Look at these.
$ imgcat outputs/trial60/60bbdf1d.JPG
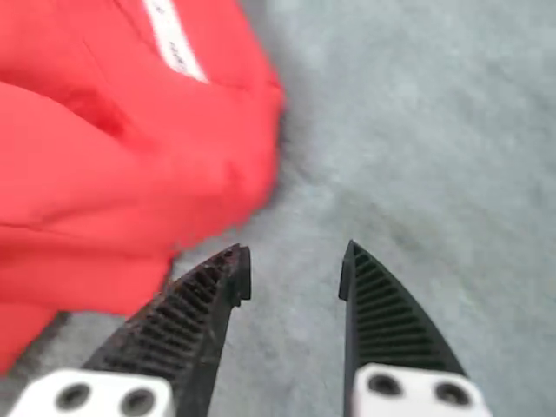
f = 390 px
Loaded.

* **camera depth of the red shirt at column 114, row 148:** 6.3in
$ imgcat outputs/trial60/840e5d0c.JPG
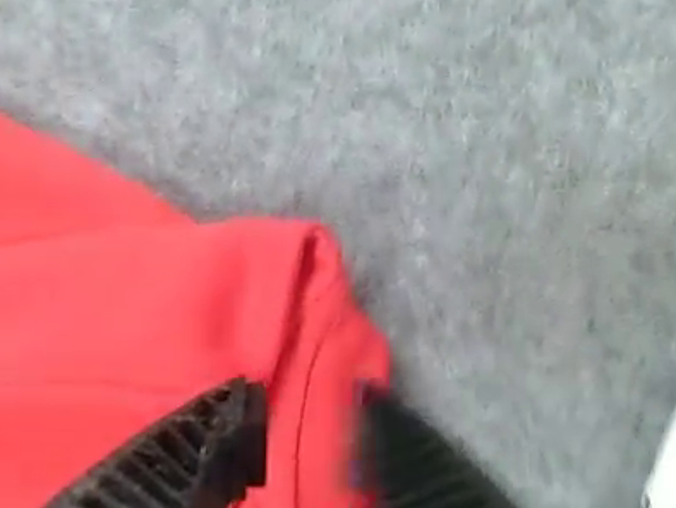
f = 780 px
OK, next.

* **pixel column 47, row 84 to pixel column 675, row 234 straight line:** 6.1in
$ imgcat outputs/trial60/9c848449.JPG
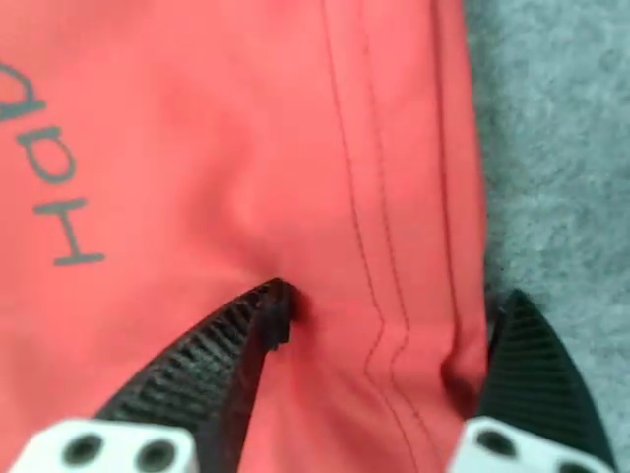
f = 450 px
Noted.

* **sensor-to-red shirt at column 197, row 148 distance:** 4.3in
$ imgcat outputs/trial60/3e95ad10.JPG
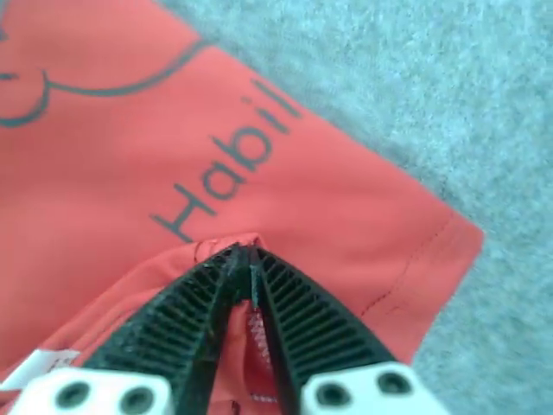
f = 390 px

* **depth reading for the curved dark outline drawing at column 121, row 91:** 5.2in
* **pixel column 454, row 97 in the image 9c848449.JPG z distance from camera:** 3.6in
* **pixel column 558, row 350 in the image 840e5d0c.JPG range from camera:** 7.6in
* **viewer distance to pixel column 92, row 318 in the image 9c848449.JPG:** 5.2in
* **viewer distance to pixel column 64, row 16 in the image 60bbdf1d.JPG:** 5.9in
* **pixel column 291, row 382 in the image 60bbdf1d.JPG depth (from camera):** 7.5in
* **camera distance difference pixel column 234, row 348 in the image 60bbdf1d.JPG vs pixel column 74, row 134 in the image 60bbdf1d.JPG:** 1.1in
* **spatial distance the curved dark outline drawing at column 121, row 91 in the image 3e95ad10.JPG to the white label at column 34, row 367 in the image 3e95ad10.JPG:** 3.9in
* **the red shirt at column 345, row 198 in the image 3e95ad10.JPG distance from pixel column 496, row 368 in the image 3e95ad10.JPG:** 4.0in
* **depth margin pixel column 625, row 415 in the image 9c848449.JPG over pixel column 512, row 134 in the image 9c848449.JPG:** 0.9in
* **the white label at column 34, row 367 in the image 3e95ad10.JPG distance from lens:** 5.4in
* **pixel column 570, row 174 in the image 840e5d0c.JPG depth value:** 7.5in
